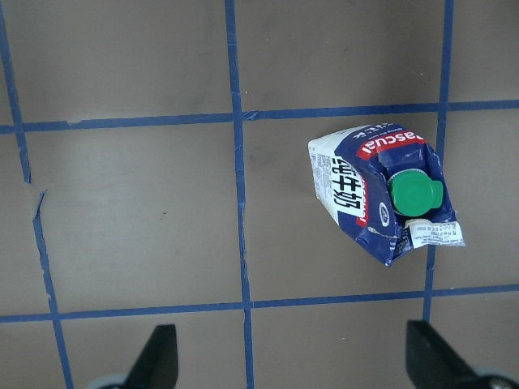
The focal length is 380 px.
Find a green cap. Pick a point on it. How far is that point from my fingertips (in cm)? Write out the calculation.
Where the fingertips would meet: pixel (288, 330), depth ≈ 16.0 cm
Green cap: pixel (415, 194), depth ≈ 25.7 cm
Forward = object depth − fingertip depth = 25.7 − 16.0 = 9.7 cm
Right of the fingertips ≈ 9.4 cm
Down from the fingertips ≈ -5.8 cm
Straight-line distance = √(forward² + right² + down²) = √(9.7² + 9.4² + (-5.8)²) = 14.7 cm
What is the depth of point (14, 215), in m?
0.44
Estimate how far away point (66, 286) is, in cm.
46.8
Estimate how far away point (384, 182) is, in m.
0.26
